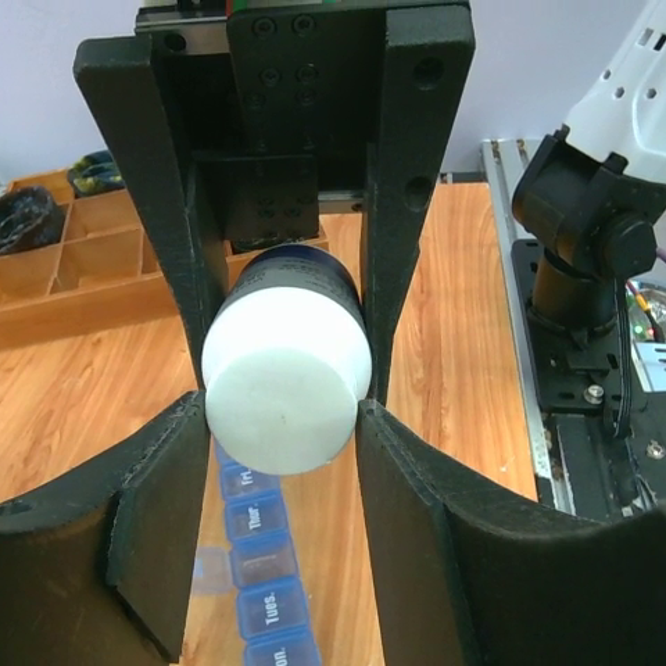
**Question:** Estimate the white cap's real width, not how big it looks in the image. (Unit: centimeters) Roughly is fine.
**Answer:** roughly 4cm

